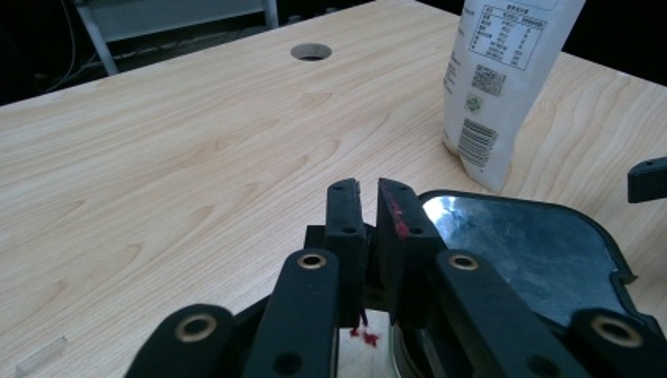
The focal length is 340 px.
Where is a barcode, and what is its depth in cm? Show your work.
Pixel: (475, 142)
Edges: (461, 138), (489, 149)
Apparent size = √((489 − 461)² + (149 − 138)²) = 30 px
Actual size ≈ 2.1 cm
Depth = focal length × actual size ÷ apparent size = 340 × 2.1 ÷ 30 = 23.8 cm
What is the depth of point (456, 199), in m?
0.132
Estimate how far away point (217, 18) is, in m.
1.495
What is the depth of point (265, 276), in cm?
20.2
